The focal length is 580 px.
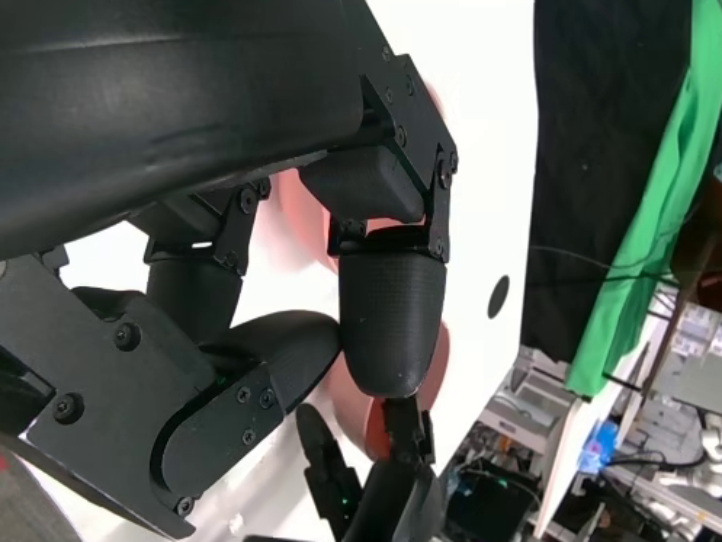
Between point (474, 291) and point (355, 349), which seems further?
point (474, 291)

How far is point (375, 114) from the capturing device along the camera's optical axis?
0.11 metres

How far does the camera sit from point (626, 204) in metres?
0.81

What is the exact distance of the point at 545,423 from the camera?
1.32m

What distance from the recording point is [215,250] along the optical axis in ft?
0.44

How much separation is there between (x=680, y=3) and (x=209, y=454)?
0.77 metres

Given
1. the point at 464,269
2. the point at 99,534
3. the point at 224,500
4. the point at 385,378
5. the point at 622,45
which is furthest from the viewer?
the point at 622,45

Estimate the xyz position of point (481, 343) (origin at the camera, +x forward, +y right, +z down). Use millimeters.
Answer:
(698, 147, 89)

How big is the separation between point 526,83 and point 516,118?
36 mm

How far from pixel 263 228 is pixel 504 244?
15.49 inches

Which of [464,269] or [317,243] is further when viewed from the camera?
[464,269]

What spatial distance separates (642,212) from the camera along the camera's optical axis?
0.81 meters

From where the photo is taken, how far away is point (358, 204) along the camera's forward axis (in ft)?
0.41

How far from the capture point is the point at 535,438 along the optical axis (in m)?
1.29

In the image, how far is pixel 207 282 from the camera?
133mm

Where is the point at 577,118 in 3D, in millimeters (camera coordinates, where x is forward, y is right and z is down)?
(794, 301, -212)

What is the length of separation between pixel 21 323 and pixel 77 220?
0.052 feet

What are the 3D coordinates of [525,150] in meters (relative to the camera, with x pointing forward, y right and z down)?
(0.627, 0.179, -0.132)

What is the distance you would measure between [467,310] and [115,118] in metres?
0.58

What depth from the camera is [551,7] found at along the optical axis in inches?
29.27

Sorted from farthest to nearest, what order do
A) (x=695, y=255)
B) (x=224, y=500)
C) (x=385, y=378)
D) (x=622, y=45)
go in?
(x=695, y=255)
(x=622, y=45)
(x=224, y=500)
(x=385, y=378)

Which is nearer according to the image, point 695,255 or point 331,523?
point 331,523

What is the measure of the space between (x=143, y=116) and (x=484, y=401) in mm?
764
